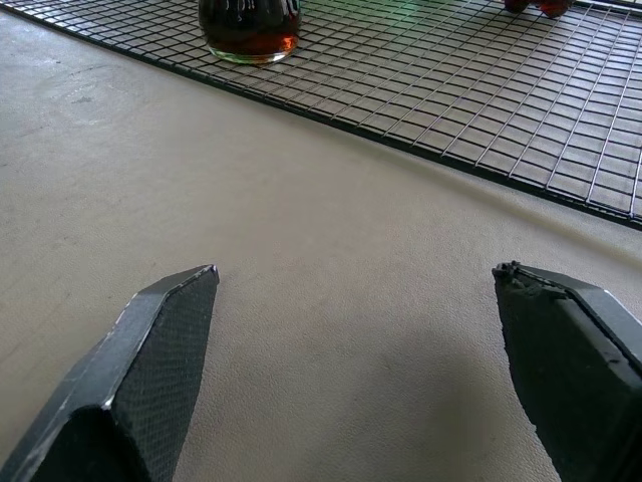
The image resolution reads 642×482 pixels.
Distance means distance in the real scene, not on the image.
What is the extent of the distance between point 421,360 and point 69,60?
24.3 cm

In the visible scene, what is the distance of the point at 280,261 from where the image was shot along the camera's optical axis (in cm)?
12.0

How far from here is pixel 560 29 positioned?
0.875ft

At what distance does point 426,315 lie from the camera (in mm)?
108

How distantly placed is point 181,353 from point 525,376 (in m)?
0.07

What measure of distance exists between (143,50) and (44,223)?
0.463ft

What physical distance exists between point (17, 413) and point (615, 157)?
213 millimetres

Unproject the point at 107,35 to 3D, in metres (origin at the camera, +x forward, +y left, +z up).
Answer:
(0.242, 0.130, 0.126)

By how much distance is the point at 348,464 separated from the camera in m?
0.08

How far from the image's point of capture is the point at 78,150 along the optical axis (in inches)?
6.35

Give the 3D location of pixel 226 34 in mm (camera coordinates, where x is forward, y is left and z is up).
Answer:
(197, 46, 103)

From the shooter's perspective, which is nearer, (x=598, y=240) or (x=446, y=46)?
(x=598, y=240)

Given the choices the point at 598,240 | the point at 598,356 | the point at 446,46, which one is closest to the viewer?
the point at 598,356

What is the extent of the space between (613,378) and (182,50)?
0.24 meters

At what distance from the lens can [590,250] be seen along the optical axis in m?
0.12

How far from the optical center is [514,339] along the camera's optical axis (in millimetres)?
87

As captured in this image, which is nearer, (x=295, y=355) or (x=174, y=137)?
(x=295, y=355)

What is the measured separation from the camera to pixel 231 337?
102 millimetres

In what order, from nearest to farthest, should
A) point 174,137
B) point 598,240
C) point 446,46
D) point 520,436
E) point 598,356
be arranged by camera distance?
point 598,356
point 520,436
point 598,240
point 174,137
point 446,46

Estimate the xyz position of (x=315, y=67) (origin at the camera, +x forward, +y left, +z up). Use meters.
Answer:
(0.215, 0.002, 0.094)

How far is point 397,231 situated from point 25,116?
0.17 metres

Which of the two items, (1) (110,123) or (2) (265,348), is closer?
(2) (265,348)

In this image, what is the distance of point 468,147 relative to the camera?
0.538 ft
